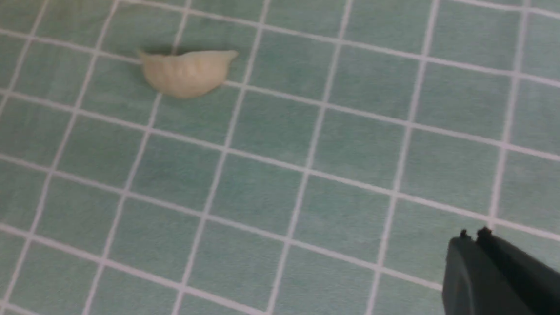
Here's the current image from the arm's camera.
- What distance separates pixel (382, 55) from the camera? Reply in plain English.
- It's about 0.244 m away.
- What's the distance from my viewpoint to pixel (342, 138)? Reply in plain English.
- Estimated at 0.237 m.
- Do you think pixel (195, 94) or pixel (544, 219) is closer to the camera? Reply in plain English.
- I'd say pixel (544, 219).
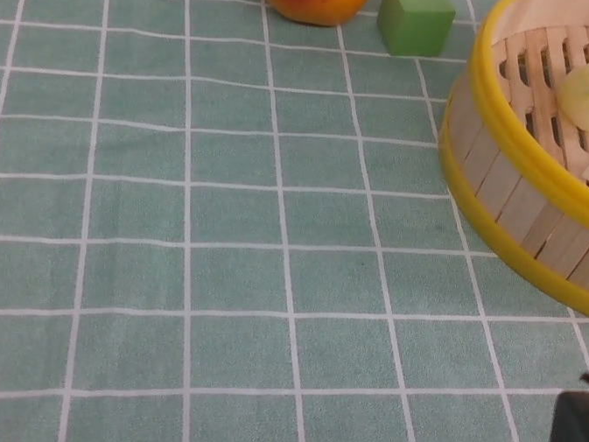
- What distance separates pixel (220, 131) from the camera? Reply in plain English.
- It's about 0.442 m away.
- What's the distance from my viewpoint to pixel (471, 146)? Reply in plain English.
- Estimated at 0.410 m.
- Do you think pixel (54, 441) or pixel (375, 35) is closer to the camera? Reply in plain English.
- I'd say pixel (54, 441).
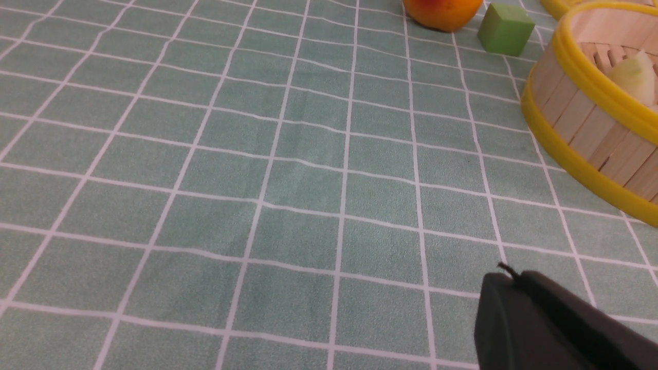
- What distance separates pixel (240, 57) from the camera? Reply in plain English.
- It's about 0.368 m away.
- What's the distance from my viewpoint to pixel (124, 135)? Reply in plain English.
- Estimated at 0.285 m.
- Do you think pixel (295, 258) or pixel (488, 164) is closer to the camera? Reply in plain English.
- I'd say pixel (295, 258).
